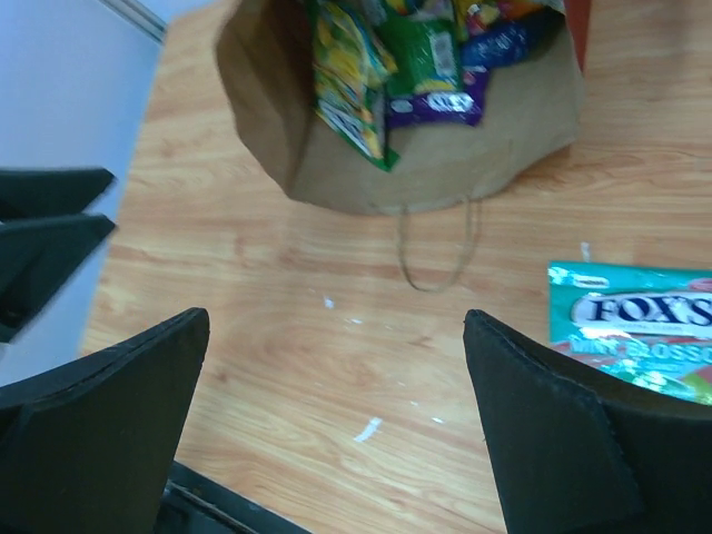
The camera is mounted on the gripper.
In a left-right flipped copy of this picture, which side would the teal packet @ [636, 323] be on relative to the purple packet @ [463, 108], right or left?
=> left
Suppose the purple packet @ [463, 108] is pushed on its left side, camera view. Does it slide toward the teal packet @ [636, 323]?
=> yes
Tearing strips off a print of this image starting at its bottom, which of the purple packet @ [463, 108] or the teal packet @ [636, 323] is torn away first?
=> the teal packet
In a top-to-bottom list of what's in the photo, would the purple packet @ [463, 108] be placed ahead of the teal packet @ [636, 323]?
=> yes
